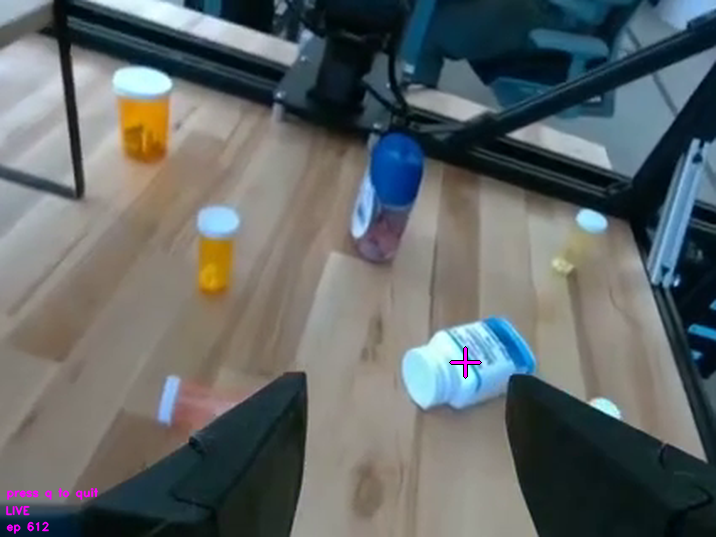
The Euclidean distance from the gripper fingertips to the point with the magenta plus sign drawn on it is 26 cm.
